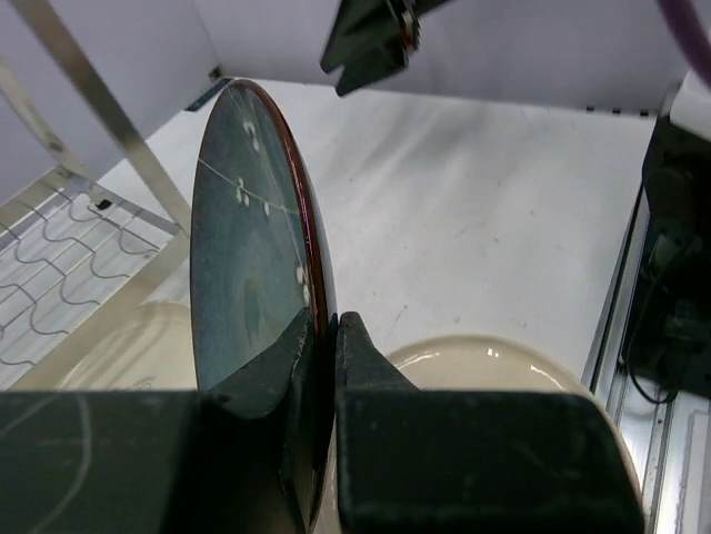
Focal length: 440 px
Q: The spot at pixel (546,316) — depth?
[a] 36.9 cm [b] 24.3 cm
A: a
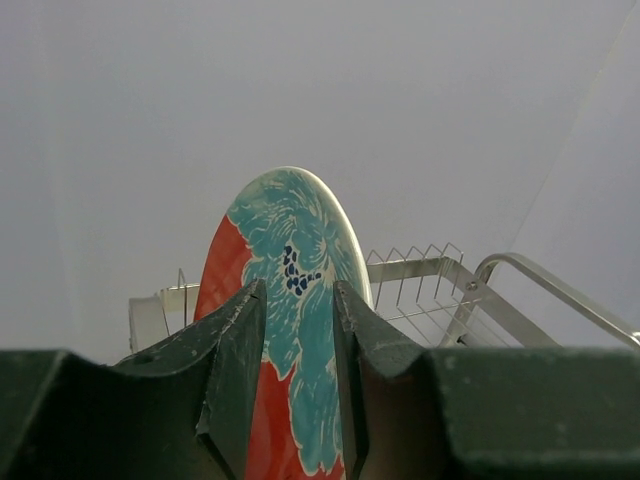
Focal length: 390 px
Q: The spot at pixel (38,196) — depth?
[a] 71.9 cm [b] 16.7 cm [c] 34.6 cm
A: c
